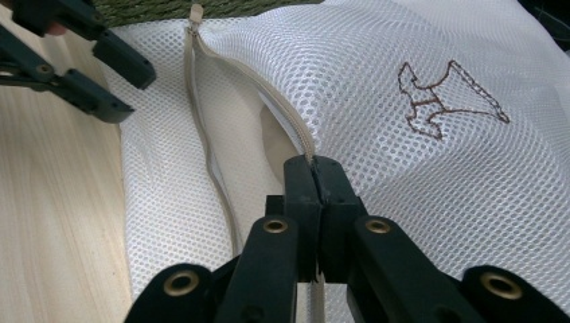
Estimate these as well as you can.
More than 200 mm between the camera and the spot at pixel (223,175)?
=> Yep
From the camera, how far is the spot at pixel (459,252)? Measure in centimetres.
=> Roughly 17.6 cm
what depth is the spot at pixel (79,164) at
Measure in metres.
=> Roughly 0.246 m
